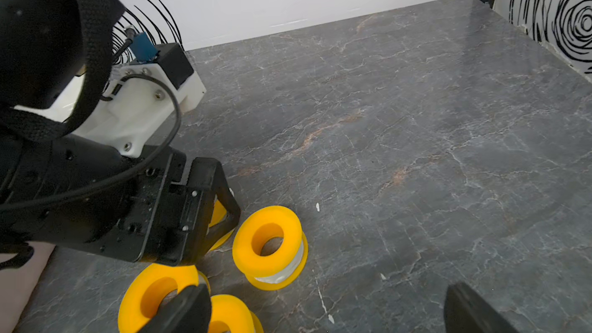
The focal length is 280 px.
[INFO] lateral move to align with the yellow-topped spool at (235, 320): Left: 6.2 cm
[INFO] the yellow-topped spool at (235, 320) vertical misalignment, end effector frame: Down: 10.0 cm
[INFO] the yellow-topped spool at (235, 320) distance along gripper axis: 5.5 cm
